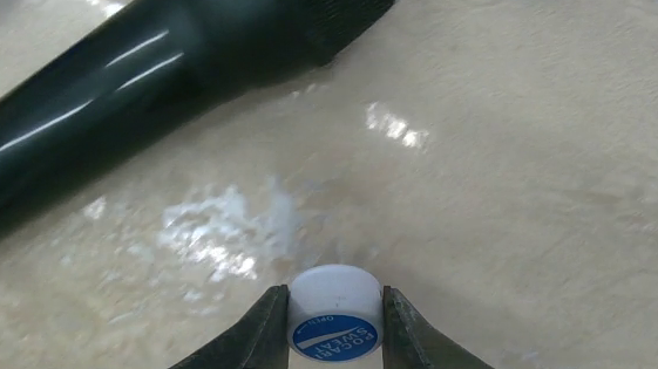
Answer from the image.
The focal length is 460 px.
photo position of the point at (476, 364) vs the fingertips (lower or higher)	Lower.
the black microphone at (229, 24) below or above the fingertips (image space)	Above.
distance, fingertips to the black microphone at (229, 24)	8 centimeters.
